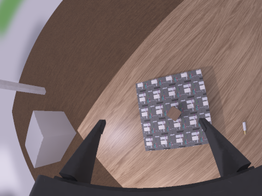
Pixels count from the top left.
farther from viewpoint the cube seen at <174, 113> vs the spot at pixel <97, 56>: The spot at pixel <97, 56>.
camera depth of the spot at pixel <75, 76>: 1889 millimetres.
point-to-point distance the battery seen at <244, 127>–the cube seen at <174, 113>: 261 millimetres.
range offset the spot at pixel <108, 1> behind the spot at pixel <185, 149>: 1423 millimetres.
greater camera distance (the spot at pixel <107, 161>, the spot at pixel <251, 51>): The spot at pixel <107, 161>.
